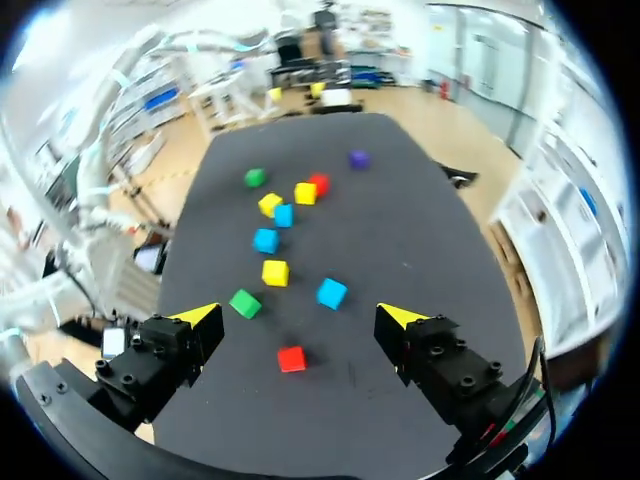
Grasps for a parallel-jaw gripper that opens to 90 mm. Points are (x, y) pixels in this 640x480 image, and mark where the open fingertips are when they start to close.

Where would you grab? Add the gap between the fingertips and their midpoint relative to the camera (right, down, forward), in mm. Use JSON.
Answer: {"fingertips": [[275, 361], [313, 357]], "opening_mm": 53, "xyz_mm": [-16, 173, 250]}

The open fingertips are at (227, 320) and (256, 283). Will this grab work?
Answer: Yes

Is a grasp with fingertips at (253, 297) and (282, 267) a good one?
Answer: No

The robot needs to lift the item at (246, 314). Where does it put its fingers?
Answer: [[228, 299], [269, 314]]

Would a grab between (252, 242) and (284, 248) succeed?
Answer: Yes

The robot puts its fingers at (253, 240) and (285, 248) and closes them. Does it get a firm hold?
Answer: Yes

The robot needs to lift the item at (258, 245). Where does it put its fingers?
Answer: [[252, 246], [286, 244]]

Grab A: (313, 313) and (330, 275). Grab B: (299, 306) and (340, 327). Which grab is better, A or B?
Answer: A

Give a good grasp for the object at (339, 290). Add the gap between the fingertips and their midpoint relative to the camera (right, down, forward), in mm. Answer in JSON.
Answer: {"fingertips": [[315, 290], [347, 306]], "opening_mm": 53, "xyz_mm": [37, 96, 300]}

